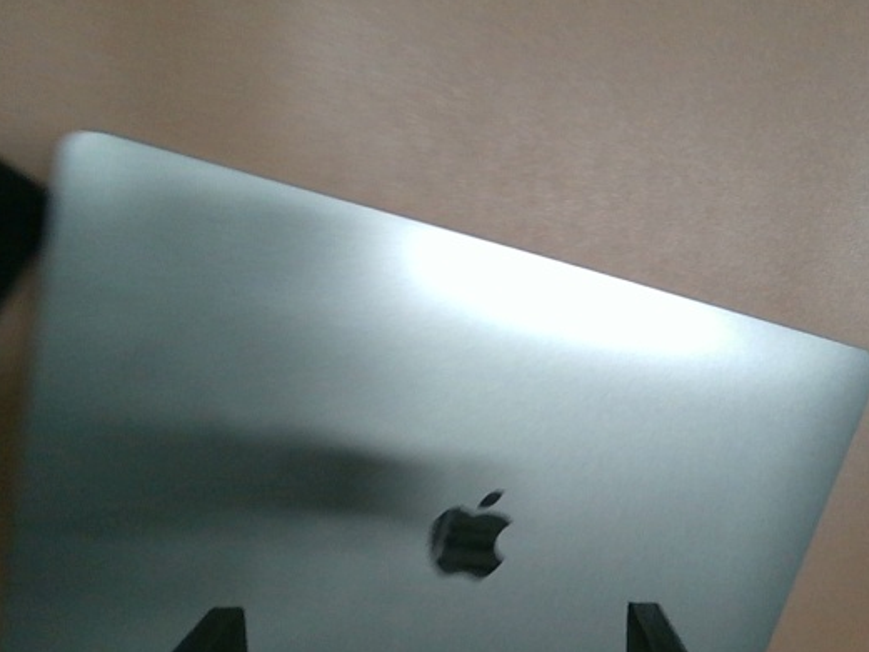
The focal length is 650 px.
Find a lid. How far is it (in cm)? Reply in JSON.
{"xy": [429, 637], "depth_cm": 25.5}
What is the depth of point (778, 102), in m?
0.235
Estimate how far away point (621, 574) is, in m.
0.265
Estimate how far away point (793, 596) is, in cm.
29.4
